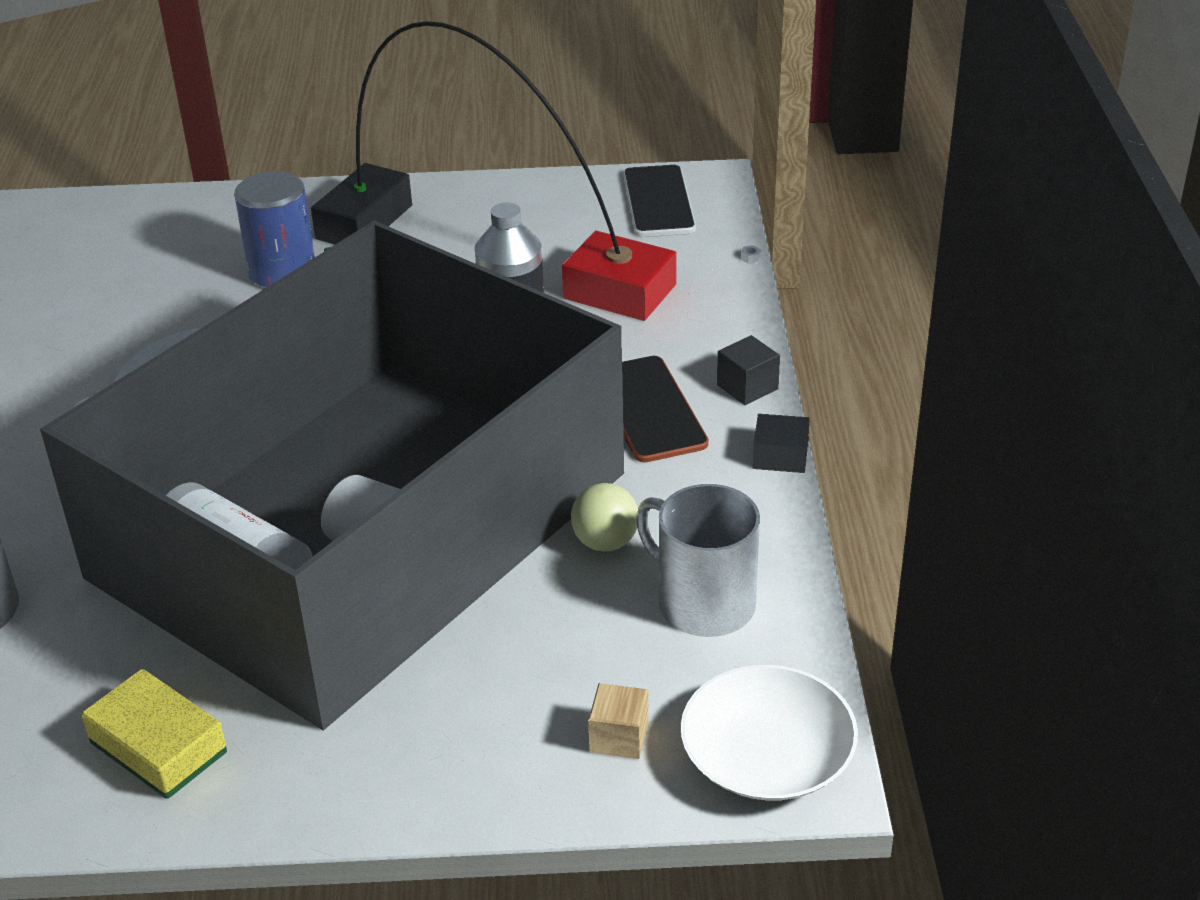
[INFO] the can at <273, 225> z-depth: 1.85 metres
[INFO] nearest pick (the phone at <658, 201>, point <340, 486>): point <340, 486>
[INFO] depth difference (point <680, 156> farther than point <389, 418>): 2.19 metres
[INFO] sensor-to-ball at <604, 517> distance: 1.53 metres
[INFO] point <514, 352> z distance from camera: 1.66 metres
